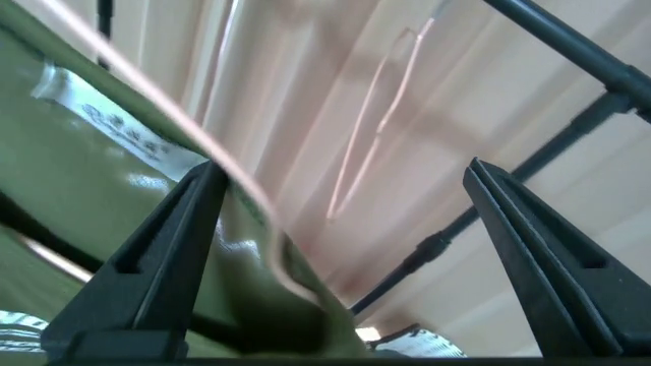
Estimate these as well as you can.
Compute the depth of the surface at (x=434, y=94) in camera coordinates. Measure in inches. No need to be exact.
25 in
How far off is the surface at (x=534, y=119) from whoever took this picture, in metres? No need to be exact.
0.61 m
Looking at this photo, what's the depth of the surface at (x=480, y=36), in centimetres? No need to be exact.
55 cm
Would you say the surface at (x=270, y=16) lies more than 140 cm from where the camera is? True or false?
False
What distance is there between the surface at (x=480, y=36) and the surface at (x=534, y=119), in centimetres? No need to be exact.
19 cm
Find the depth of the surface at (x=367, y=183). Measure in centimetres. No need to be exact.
82 cm
